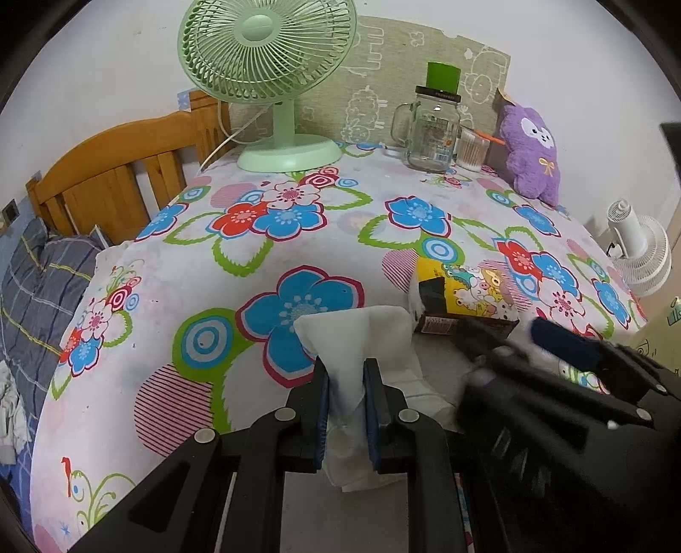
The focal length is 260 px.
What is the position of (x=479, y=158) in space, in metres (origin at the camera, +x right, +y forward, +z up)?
(0.254, 0.391, 0.259)

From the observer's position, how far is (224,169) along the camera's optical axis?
34.5cm

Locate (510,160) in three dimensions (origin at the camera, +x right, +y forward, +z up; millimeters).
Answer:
(307, 361, 253)

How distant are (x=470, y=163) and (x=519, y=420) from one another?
494mm

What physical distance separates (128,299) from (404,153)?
18.40 inches

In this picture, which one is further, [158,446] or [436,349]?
[436,349]

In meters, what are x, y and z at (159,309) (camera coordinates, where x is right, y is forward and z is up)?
(-0.138, 0.162, -0.009)

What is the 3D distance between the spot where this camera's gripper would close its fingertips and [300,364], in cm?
2.7

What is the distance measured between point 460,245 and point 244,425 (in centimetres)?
23.0

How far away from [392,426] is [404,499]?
0.209 feet

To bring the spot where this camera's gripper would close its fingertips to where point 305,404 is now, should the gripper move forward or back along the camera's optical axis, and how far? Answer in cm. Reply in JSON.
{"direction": "back", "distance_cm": 4.7}

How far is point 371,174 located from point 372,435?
34.3 centimetres

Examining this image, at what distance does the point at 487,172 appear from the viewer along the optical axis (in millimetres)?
421

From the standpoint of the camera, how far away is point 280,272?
193mm

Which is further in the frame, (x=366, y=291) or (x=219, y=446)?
(x=366, y=291)

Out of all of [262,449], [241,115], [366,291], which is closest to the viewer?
[262,449]

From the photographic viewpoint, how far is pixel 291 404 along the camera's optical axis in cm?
8.5

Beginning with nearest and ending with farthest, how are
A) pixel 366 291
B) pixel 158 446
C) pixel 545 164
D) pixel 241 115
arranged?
pixel 158 446
pixel 366 291
pixel 545 164
pixel 241 115

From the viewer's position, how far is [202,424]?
0.375 ft

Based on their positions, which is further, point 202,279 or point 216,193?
point 216,193

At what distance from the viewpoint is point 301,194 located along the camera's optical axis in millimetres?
283

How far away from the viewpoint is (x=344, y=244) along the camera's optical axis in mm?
221

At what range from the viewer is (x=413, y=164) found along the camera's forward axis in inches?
14.36

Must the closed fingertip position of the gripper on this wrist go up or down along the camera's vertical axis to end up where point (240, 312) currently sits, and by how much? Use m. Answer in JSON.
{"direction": "up", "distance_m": 0.025}

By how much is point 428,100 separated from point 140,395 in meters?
0.459

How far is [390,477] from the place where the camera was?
0.329ft

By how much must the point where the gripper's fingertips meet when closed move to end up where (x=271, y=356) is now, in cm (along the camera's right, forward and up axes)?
(-4.2, 1.6, 0.1)
